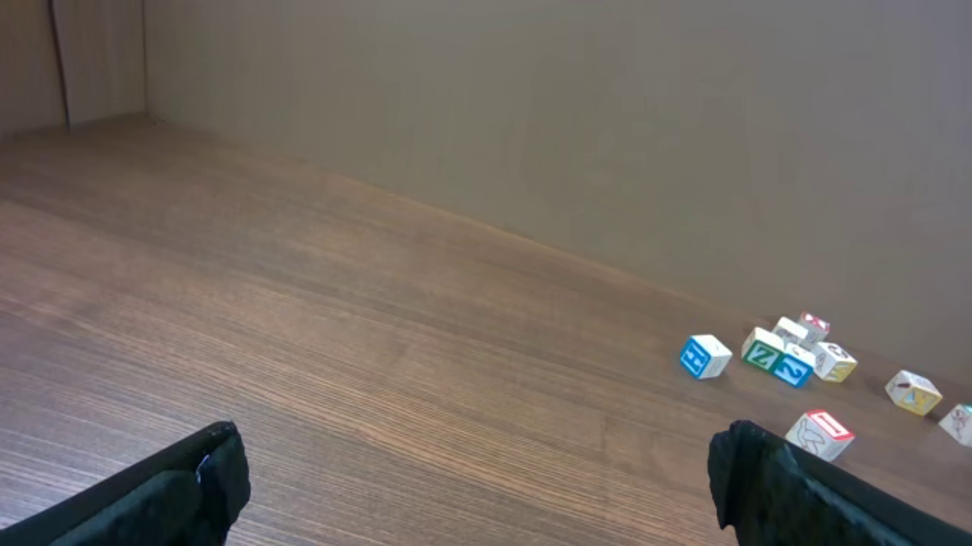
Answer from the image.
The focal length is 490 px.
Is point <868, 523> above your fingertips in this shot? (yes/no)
No.

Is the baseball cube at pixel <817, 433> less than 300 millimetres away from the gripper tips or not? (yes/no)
no

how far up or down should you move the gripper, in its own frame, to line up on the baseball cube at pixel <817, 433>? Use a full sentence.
The up/down offset of the baseball cube at pixel <817, 433> from the tool axis, in the gripper's own frame, is 222 millimetres down.

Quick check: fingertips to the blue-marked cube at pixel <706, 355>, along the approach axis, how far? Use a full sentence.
The forward offset of the blue-marked cube at pixel <706, 355> from the gripper's fingertips along the approach axis is 309 millimetres.

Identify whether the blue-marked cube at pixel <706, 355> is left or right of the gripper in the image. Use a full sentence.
Horizontally, the blue-marked cube at pixel <706, 355> is offset from the gripper to the right.

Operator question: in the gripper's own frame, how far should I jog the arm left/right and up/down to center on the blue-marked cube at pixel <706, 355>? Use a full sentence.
The in-plane displacement from the gripper axis to the blue-marked cube at pixel <706, 355> amounts to 206 millimetres right and 199 millimetres down.

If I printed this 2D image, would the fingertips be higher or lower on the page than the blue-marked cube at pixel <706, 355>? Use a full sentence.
In the 2D image, the fingertips appear lower than the blue-marked cube at pixel <706, 355>.

